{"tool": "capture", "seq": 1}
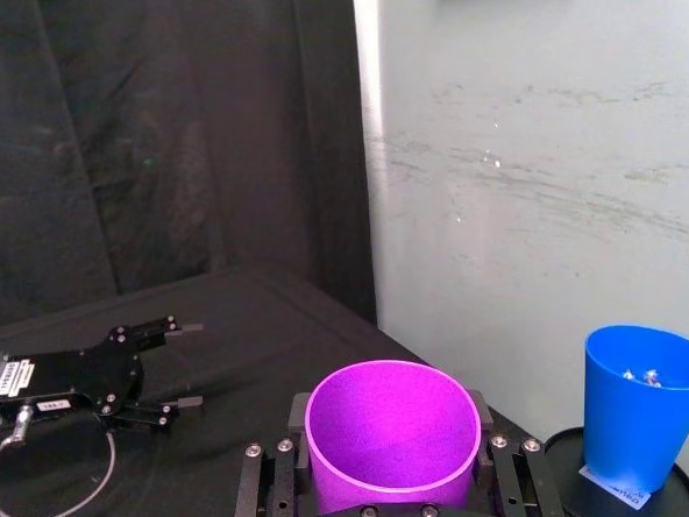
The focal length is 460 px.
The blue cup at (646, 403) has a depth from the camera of 8.9 in.
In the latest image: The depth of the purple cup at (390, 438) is 6.5 in.
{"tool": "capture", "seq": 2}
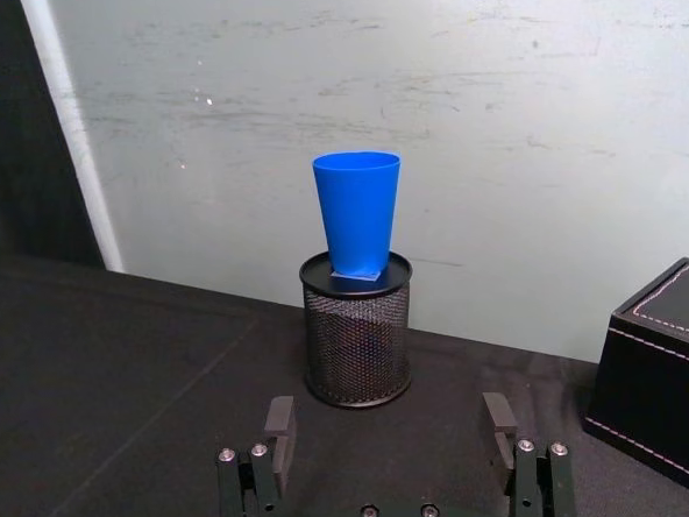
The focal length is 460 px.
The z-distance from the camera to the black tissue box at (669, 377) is 10.1 in.
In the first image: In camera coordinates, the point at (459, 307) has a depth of 35.5 in.
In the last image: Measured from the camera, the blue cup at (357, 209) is 12.2 in away.
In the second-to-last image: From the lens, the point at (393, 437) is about 6.5 in away.
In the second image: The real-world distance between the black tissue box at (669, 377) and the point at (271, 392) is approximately 10.7 in.
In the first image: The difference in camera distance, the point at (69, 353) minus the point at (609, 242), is -8.6 in.
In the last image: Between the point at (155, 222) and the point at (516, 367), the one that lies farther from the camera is the point at (155, 222).
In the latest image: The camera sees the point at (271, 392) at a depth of 14.4 in.
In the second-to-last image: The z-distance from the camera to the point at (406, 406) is 6.3 in.
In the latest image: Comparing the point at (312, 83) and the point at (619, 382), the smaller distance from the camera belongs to the point at (619, 382).
